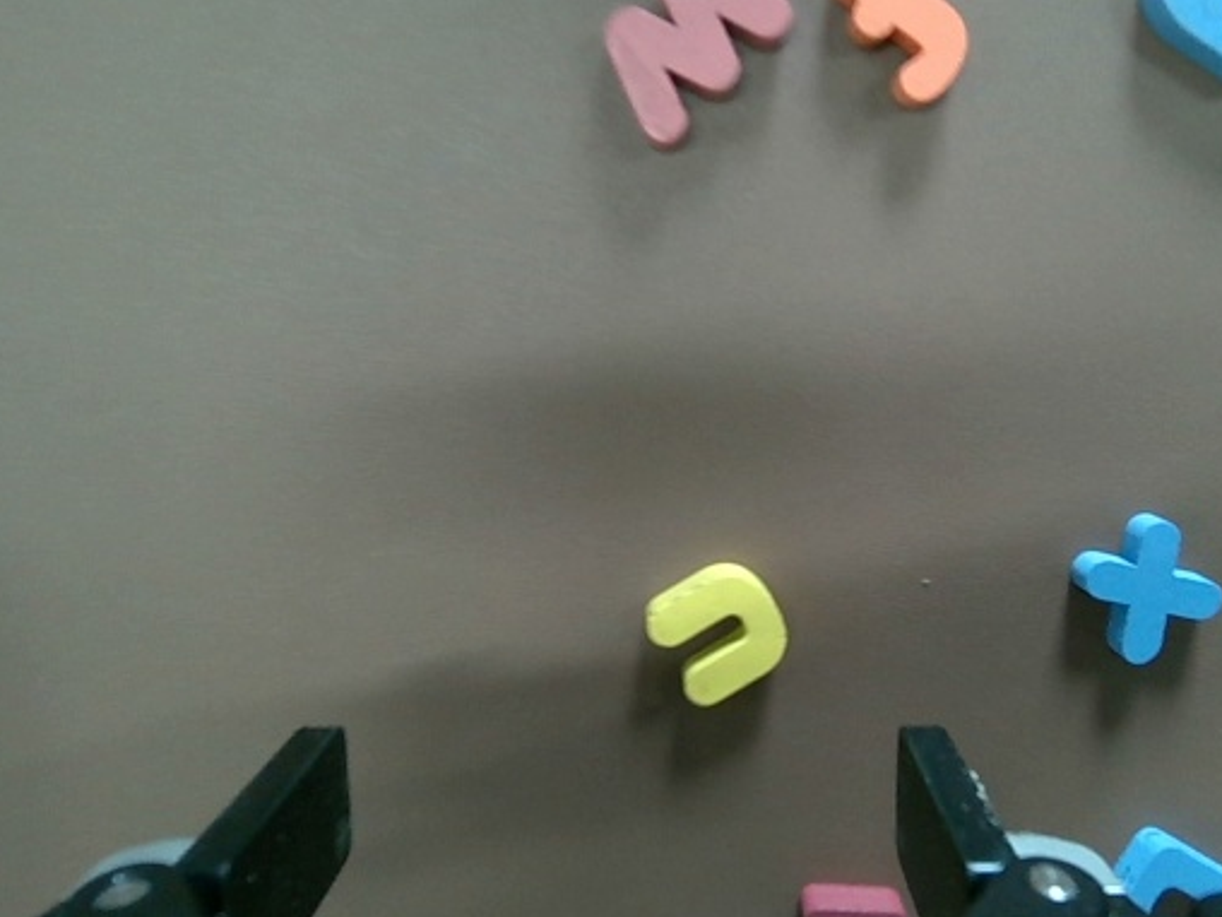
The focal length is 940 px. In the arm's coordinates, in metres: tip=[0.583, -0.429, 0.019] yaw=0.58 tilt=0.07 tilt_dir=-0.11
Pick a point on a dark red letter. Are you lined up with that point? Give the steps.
Dark red letter: pixel (857, 915)
Spot straight below the gripper: (626, 680)
Error right in the picture: about 0.047 m
Error up in the picture: about -0.051 m
Picture right, in the arm's axes = (cos(yaw), sin(yaw)) = (cos(0.58), sin(0.58)) = (0.836, 0.548)
Picture up, in the arm's axes = (-sin(yaw), cos(yaw)) = (-0.548, 0.836)
Move = error right * picture right + error up * picture up = 0.047 * (0.836, 0.548) + (-0.051) * (-0.548, 0.836) = (0.067, -0.017) m
Goal = tip + move = (0.583, -0.429) + (0.067, -0.017) = (0.650, -0.446) m
Distance to move = sqrt(0.067^2 + (-0.017)^2) = 0.069 m
Lined up (within 0.02 m)? 0.069 >= 0.02, so no
